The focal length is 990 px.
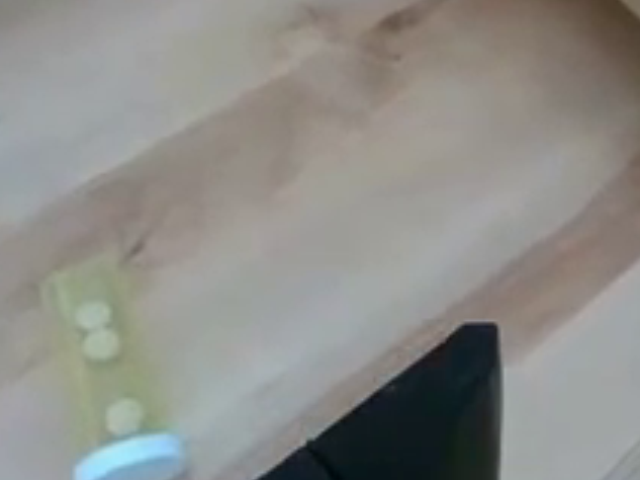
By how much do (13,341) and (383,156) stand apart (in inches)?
4.94

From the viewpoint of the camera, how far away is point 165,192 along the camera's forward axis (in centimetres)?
33.3

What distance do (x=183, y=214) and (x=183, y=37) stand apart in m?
0.070

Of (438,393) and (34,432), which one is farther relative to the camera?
(34,432)

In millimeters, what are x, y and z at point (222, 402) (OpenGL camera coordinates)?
(-26, -47, -301)

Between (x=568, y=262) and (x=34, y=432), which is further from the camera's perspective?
(x=568, y=262)

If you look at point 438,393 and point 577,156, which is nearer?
point 438,393

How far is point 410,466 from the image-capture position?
0.237 ft

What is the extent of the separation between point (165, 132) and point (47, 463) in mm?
110

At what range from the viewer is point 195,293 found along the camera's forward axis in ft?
1.042

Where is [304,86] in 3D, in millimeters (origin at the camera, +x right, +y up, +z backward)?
(-4, 54, -353)

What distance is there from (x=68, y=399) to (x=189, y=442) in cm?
3.6

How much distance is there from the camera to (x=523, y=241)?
327mm

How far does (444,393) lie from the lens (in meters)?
0.085

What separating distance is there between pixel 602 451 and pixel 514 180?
98mm

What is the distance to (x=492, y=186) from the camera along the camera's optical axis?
33.7 centimetres

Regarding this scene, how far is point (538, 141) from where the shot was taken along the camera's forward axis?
34.7 cm

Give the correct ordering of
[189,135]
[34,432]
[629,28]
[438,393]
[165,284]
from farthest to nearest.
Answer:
[629,28] → [189,135] → [165,284] → [34,432] → [438,393]

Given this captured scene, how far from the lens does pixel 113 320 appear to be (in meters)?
0.311

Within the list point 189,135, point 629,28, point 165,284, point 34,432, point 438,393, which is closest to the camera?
point 438,393

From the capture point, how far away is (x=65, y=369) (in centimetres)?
30.6

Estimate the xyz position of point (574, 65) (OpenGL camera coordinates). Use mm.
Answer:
(96, 67, -363)

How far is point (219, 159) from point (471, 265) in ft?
0.295
